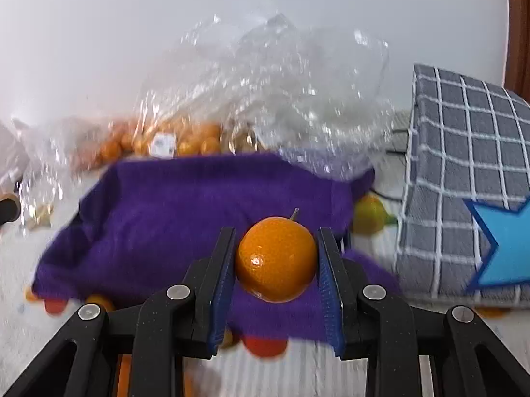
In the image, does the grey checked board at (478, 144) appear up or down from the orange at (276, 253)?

up

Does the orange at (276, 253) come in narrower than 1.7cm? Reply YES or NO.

NO

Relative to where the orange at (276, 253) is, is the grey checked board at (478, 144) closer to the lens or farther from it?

farther

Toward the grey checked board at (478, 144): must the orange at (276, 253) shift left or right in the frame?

right

